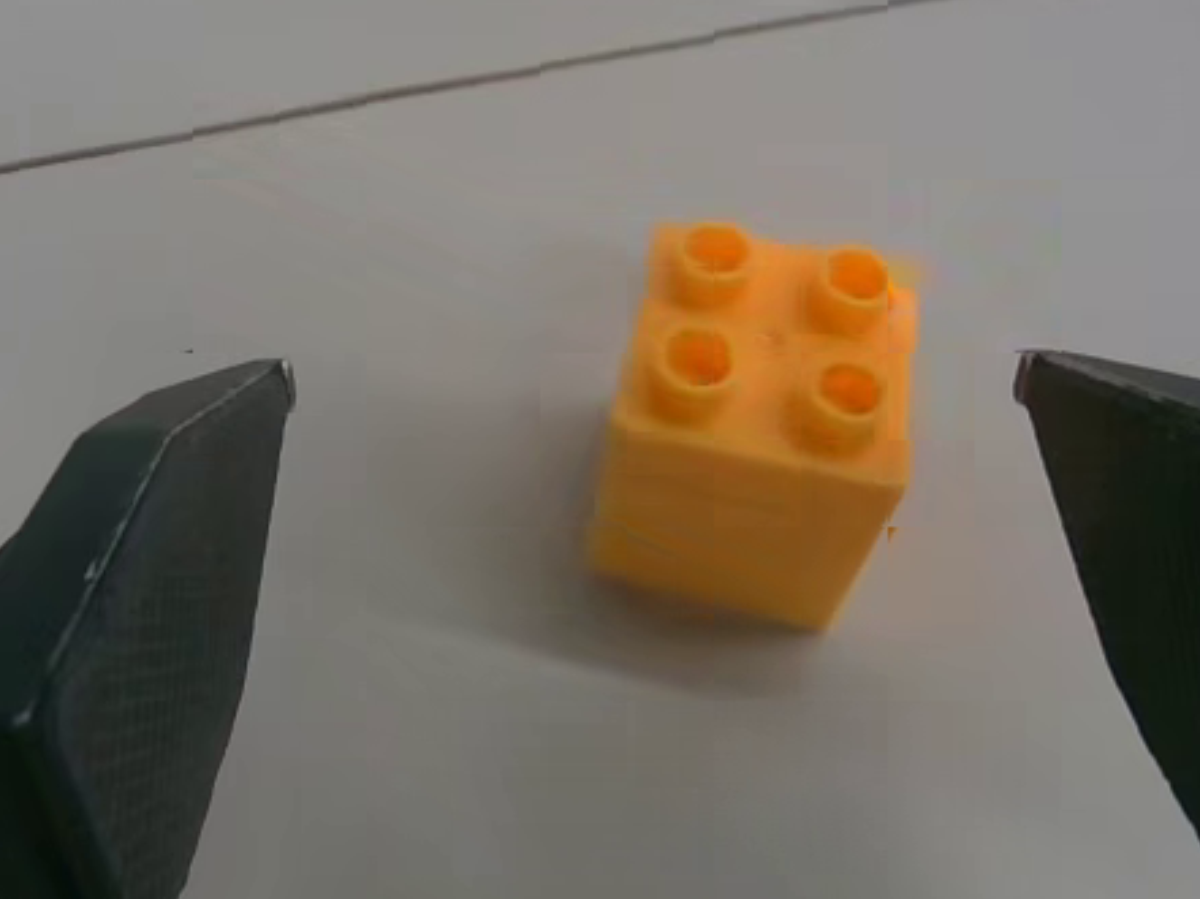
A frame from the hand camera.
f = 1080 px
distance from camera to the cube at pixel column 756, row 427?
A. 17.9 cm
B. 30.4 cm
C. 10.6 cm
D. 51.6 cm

C

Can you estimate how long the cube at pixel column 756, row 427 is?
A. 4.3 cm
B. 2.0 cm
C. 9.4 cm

A

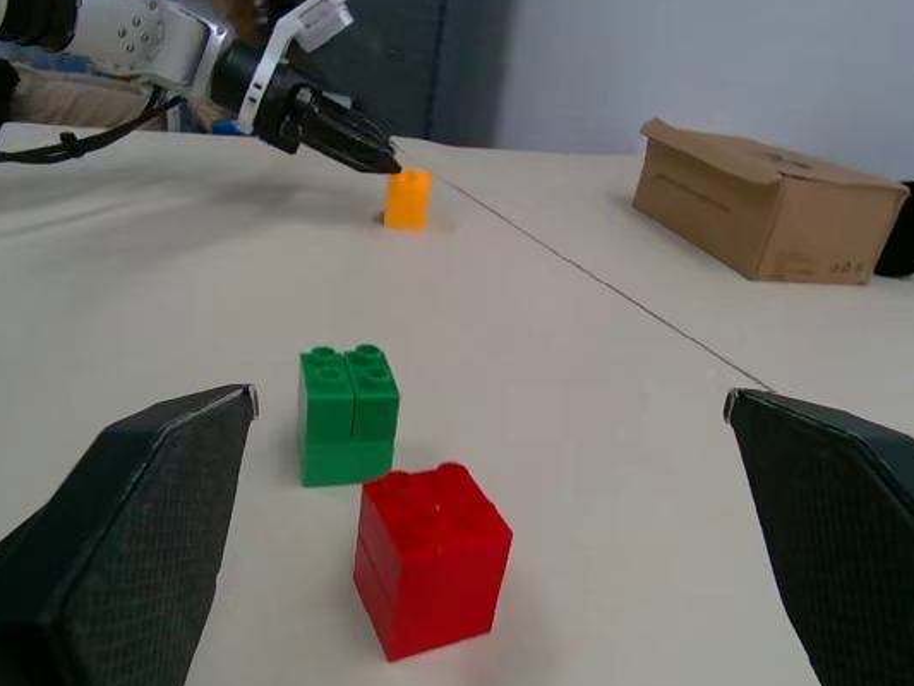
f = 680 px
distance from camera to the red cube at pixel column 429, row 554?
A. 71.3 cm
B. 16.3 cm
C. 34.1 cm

B

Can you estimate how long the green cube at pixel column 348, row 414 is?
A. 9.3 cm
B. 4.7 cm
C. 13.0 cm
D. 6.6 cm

B

